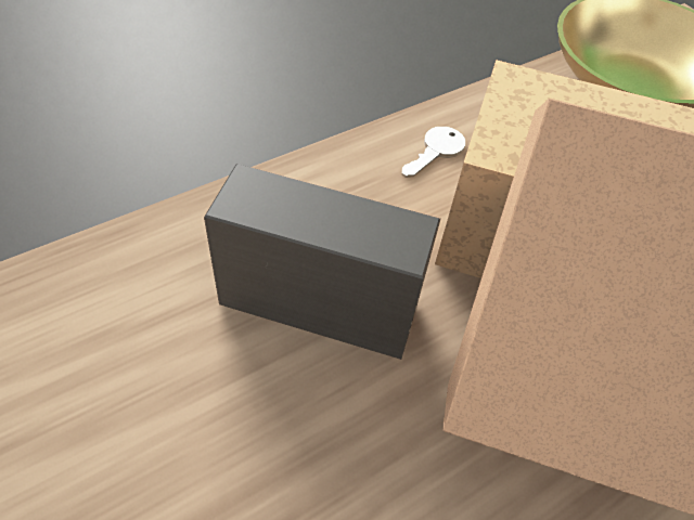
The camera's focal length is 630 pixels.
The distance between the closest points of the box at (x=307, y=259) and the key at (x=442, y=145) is 8 cm.
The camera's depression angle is 52°.
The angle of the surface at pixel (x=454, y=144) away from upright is 89°.
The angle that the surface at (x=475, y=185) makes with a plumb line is 0°.
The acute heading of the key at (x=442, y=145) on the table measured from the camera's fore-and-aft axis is 28°.
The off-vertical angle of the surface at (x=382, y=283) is 0°.
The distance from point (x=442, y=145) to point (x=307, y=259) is 14 cm.
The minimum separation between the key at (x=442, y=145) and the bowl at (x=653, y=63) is 8 cm.
